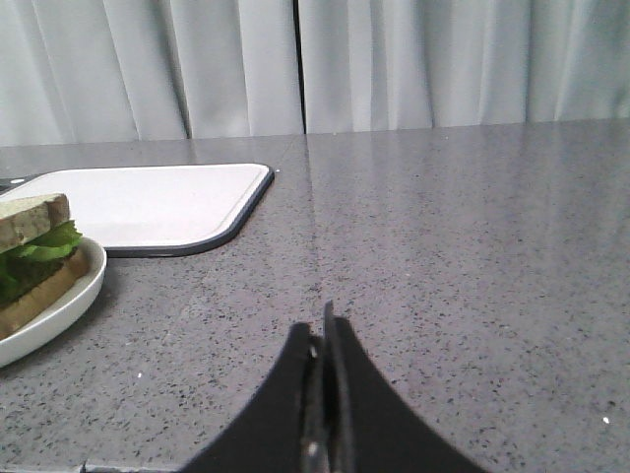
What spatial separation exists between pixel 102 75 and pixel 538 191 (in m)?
0.671

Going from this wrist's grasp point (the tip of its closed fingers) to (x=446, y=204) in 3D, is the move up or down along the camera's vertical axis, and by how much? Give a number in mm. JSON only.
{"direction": "up", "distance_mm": 51}

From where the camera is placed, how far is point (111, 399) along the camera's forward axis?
249 mm

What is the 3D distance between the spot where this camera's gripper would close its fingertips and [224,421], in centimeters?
13.5

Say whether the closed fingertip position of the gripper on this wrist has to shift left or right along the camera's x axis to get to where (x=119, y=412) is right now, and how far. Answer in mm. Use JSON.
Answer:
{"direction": "left", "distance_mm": 97}

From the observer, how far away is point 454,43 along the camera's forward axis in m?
0.699

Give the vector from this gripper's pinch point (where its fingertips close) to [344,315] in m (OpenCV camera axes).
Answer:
(0.017, 0.024, 0.184)

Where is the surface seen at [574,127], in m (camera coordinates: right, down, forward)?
(0.364, -0.135, 0.678)

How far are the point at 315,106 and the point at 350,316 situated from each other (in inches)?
20.85

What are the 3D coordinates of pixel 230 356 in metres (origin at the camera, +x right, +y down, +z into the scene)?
(-0.045, 0.073, 0.272)

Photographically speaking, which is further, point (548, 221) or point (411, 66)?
point (411, 66)

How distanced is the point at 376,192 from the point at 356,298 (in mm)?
204

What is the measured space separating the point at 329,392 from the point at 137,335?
0.237 meters

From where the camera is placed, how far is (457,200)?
1.522ft

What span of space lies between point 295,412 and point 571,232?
0.371m

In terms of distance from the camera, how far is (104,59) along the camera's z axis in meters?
0.776

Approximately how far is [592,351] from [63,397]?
0.275 metres

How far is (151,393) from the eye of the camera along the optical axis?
0.821 feet

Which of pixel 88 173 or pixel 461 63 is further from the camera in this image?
pixel 461 63

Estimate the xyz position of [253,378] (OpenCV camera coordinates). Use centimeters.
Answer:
(-3.0, 8.0, 25.4)

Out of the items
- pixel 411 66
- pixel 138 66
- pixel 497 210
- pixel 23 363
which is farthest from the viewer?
pixel 138 66

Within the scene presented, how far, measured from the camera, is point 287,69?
0.750 metres

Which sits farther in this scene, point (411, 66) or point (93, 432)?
point (411, 66)

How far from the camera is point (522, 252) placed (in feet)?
1.176

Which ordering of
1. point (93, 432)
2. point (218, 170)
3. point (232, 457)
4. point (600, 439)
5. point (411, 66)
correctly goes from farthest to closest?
point (411, 66) → point (218, 170) → point (93, 432) → point (600, 439) → point (232, 457)

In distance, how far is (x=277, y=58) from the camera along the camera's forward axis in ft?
2.440

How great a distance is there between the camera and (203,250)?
0.399 m
